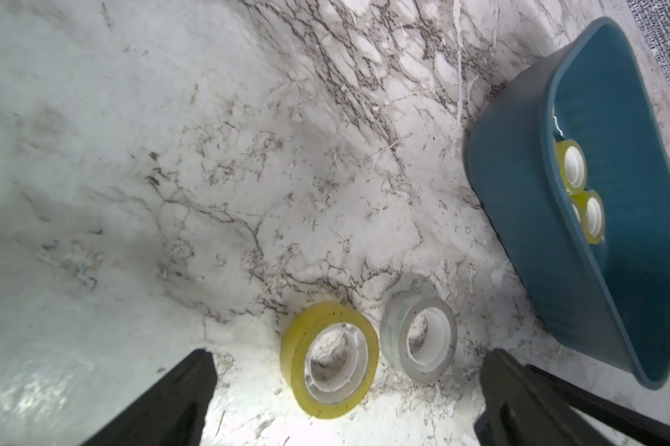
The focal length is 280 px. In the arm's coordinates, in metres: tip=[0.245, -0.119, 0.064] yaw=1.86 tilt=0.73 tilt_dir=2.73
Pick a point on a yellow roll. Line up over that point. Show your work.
Yellow roll: pixel (327, 398)
Going straight down, the gripper lands at: (297, 323)
Offset right in the picture ≈ 0.015 m
Offset up in the picture ≈ -0.035 m
Picture right, in the arm's axes = (cos(yaw), sin(yaw)) = (cos(1.86), sin(1.86)) = (-0.285, 0.958)
Picture up, in the arm's axes = (-sin(yaw), cos(yaw)) = (-0.958, -0.285)
Move = offset right · picture right + offset up · picture up = 0.015 · (-0.285, 0.958) + (-0.035) · (-0.958, -0.285) = (0.029, 0.024) m
Target = tip + move = (0.245, -0.119) + (0.029, 0.024) = (0.274, -0.095) m
Length of the move = √(0.029² + 0.024²) = 0.038 m
Already lined up (within 0.02 m)? 0.038 ≥ 0.02, so no
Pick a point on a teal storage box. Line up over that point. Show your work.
Teal storage box: pixel (607, 293)
Going straight down, the gripper lands at: (297, 323)
Offset right in the picture ≈ 0.177 m
Offset up in the picture ≈ 0.004 m
Picture right, in the arm's axes = (cos(yaw), sin(yaw)) = (cos(1.86), sin(1.86)) = (-0.285, 0.958)
Picture up, in the arm's axes = (-sin(yaw), cos(yaw)) = (-0.958, -0.285)
Move = offset right · picture right + offset up · picture up = 0.177 · (-0.285, 0.958) + 0.004 · (-0.958, -0.285) = (-0.054, 0.168) m
Target = tip + move = (0.245, -0.119) + (-0.054, 0.168) = (0.191, 0.049) m
Length of the move = √((-0.054)² + 0.168²) = 0.176 m
Already lined up (within 0.02 m)? 0.176 ≥ 0.02, so no
